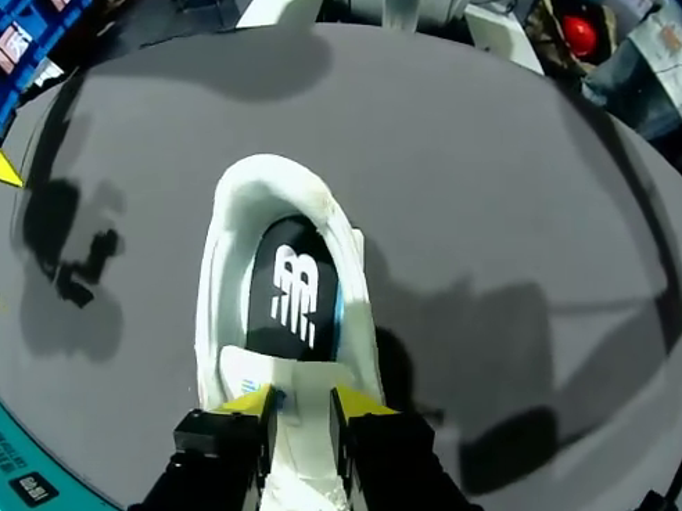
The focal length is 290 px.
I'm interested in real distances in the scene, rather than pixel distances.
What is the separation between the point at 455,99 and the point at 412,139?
7.9 cm

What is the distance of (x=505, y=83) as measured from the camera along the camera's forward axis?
259 millimetres

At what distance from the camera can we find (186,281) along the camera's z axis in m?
0.22

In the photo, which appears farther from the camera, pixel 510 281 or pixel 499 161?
pixel 499 161

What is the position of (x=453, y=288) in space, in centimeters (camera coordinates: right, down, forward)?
(8.8, 2.4, 21.5)

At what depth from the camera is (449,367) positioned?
20.3 cm

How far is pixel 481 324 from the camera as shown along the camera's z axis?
0.685 feet

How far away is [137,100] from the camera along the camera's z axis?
0.27 metres

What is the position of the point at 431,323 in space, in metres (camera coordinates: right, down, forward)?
(0.069, 0.050, 0.210)

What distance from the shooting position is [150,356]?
20.5 cm

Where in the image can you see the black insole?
[293,297]

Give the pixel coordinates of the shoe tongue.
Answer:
[301,427]

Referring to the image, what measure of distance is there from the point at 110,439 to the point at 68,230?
242mm

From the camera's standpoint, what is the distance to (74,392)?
19.3 cm

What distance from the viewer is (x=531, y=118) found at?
250 millimetres

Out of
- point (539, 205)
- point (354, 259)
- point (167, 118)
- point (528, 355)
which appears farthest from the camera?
point (167, 118)

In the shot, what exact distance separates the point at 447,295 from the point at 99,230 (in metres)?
0.34

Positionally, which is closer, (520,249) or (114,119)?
(520,249)

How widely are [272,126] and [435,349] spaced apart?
23.5 cm
